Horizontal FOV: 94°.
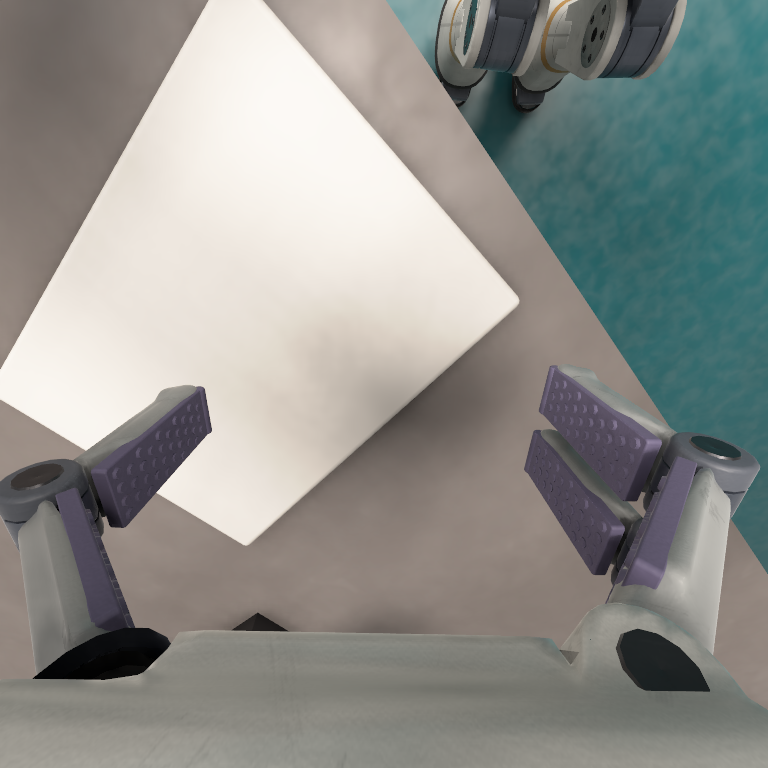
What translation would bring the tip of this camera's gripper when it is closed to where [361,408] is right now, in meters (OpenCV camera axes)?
(-0.012, 0.006, 0.122)

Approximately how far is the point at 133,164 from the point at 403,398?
204 mm

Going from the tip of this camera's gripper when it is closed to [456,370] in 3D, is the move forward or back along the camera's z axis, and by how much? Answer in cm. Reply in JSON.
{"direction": "forward", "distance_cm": 12.1}

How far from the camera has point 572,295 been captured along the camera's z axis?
229 millimetres

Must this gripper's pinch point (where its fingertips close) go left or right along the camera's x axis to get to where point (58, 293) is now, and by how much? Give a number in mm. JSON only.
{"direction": "left", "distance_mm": 197}

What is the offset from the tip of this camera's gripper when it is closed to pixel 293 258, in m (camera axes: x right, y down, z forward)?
(-0.050, -0.086, 0.080)

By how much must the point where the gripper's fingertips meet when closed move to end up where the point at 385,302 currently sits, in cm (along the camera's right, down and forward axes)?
(0.5, -6.2, 9.1)

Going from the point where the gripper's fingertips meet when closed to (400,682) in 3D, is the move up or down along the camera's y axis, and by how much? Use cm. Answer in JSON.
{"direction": "down", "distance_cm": 1.8}

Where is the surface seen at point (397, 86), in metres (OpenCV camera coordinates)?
(0.007, -0.155, 0.184)

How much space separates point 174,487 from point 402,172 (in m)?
0.279

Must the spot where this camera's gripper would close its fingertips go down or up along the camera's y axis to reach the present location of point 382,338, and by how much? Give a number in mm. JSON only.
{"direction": "up", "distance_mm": 41}

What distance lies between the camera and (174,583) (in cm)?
34.2

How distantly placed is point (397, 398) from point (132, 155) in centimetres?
20.4

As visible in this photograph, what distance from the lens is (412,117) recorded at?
0.622ft

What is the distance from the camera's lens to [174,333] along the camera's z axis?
22.8 cm

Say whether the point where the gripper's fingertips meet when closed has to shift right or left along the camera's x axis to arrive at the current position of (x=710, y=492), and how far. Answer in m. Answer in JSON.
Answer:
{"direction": "right", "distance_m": 0.064}

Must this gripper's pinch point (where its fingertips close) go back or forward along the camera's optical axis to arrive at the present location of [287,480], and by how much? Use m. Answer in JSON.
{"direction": "forward", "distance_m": 0.148}

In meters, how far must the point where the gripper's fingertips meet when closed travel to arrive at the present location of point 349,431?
0.133

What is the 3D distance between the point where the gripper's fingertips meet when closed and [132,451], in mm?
73

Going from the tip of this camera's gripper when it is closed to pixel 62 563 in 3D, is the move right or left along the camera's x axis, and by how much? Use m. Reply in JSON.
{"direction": "left", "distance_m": 0.050}
